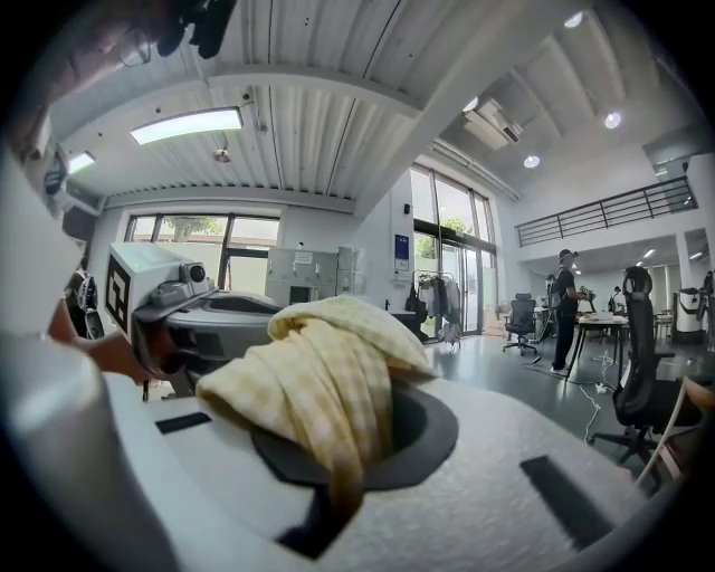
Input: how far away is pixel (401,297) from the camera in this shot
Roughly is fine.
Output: 3.1 m.
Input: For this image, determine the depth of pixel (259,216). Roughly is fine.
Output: 2.7 m.
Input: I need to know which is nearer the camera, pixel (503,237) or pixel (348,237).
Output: Pixel (348,237).
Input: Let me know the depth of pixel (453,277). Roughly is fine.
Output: 3.4 m.
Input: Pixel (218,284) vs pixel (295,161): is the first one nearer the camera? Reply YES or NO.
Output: NO.
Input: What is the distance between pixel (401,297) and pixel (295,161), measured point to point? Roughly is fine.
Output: 2.8 m.
